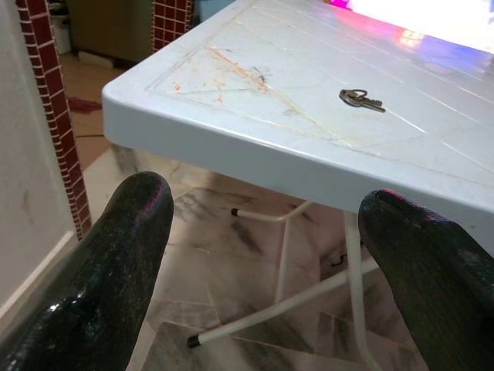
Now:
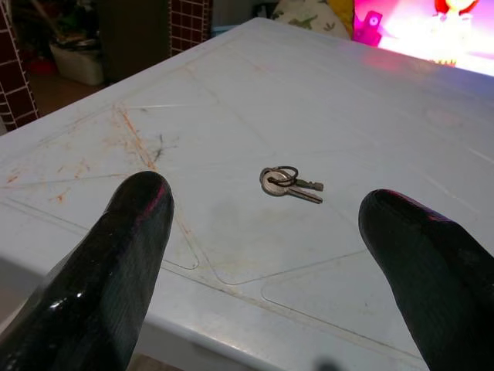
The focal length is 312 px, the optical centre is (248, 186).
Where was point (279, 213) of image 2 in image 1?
[363, 116]
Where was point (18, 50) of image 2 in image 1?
[46, 3]
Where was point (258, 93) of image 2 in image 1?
[301, 44]
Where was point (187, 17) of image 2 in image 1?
out of view
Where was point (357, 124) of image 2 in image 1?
[381, 69]
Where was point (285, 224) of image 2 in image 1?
[370, 121]
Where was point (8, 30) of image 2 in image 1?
out of view
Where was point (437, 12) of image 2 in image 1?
out of view
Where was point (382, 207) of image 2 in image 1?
on the gripper
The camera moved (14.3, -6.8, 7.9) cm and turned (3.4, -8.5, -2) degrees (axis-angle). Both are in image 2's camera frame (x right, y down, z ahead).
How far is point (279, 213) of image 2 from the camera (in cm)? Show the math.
In image 1: (363, 116)
Lens distortion: small
Corrected for the turn = (363, 116) rotated by (-3.4, 8.5, 2) degrees = (420, 136)
Disparity in x = 420 - 279 = 141 px
Pixels from centre = 420 - 248 = 172 px
Depth = (focal length * move right - pixels from centre * move ahead) / disparity = (312 * 14.3 - 172 * 7.9) / 141 = (4461.6 - 1358.8) / 141 = 3102.8 / 141 = 22.0 cm
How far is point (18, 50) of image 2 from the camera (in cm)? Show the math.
In image 1: (46, 3)
Lens distortion: small
Corrected for the turn = (46, 3) rotated by (-3.4, 8.5, 2) degrees = (117, 34)
Disparity in x = 117 - 18 = 99 px
Pixels from centre = 117 - 248 = -131 px
Depth = (focal length * move right - pixels from centre * move ahead) / disparity = (312 * 14.3 - (-131) * 7.9) / 99 = (4461.6 - (-1034.9)) / 99 = 5496.5 / 99 = 55.5 cm
